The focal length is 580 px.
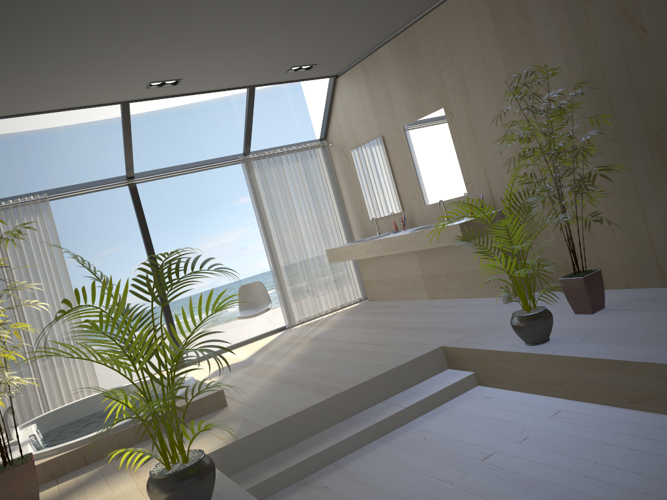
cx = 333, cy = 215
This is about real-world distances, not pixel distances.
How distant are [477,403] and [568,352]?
2.23ft

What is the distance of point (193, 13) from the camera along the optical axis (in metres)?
4.07

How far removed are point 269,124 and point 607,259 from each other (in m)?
13.9

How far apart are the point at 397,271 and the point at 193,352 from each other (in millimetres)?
11203

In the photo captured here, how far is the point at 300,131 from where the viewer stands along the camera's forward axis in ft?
57.4

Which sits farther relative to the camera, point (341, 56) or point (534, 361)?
point (341, 56)

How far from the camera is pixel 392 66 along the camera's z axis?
19.7 ft

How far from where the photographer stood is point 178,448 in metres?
2.51

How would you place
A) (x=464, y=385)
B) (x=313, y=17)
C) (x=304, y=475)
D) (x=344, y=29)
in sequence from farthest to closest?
1. (x=344, y=29)
2. (x=313, y=17)
3. (x=464, y=385)
4. (x=304, y=475)

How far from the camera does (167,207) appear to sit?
53.7 ft

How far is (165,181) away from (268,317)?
4907 millimetres

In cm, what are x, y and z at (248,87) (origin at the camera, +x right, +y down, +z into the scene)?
(-93, -140, 630)

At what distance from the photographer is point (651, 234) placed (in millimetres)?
4077

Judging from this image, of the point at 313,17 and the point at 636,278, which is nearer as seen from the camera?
the point at 636,278

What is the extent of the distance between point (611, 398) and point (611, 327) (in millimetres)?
585

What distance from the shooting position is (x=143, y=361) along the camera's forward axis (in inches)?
96.1

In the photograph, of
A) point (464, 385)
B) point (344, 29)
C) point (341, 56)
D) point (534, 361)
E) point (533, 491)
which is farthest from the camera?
point (341, 56)

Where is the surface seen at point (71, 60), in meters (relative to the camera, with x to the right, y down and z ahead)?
(-1.95, -1.15, 4.28)

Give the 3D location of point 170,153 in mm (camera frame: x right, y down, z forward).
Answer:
(-4685, -1765, 16557)

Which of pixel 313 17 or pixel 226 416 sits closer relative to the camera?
pixel 226 416

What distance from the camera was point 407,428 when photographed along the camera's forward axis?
139 inches

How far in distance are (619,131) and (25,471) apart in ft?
14.1

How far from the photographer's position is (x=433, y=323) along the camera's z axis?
4957mm
